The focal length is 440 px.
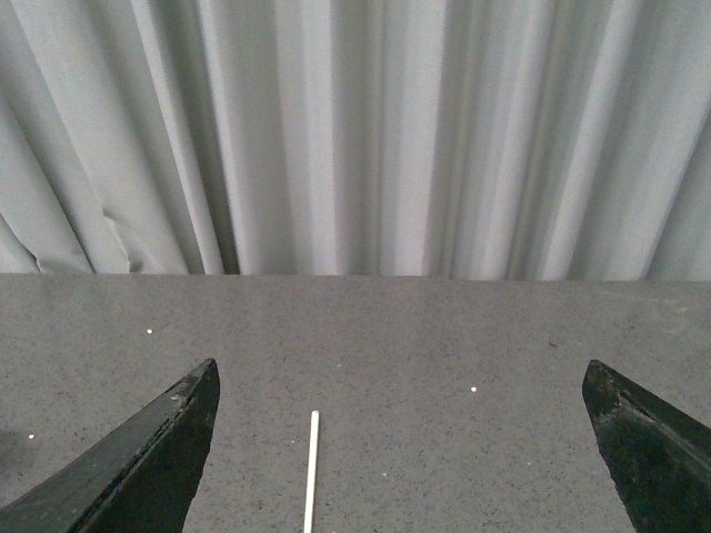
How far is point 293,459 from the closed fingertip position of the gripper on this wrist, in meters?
0.350

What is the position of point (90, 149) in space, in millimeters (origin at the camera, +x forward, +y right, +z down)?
(575, -348, -161)

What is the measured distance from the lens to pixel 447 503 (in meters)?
0.371

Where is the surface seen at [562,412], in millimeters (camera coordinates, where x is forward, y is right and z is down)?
(456, 214, 146)

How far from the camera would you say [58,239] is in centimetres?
66.5

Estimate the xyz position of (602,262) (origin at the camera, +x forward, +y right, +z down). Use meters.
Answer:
(0.700, 0.393, -0.015)

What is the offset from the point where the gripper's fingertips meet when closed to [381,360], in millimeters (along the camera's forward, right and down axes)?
(425, 22, 82)

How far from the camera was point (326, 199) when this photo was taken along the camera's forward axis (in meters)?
0.647

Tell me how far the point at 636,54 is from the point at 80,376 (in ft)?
2.519

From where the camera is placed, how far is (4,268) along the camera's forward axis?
699 mm

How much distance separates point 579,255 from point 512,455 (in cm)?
40.5

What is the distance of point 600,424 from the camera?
3.66 inches

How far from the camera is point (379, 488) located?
384mm

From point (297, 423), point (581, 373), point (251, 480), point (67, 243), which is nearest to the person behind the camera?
point (251, 480)

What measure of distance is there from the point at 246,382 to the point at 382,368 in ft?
0.510

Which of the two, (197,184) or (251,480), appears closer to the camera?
(251,480)

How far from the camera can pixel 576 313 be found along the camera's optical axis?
0.608 m

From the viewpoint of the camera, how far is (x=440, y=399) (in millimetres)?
472

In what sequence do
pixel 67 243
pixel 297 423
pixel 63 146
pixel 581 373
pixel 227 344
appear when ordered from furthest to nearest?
pixel 67 243 > pixel 63 146 > pixel 227 344 > pixel 581 373 > pixel 297 423

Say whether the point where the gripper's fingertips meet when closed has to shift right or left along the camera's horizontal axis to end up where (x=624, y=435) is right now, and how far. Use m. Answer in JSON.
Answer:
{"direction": "right", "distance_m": 0.044}

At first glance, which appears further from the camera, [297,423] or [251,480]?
[297,423]

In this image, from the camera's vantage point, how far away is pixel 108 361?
52.3 centimetres

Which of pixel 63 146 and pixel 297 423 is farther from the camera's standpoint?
pixel 63 146

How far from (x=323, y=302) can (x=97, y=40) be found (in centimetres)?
42.7

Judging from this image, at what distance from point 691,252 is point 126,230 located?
2.819 ft

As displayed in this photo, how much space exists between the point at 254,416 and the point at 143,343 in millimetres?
199

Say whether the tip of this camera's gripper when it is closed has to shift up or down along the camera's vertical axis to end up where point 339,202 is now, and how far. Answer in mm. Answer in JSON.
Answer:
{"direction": "up", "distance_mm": 123}
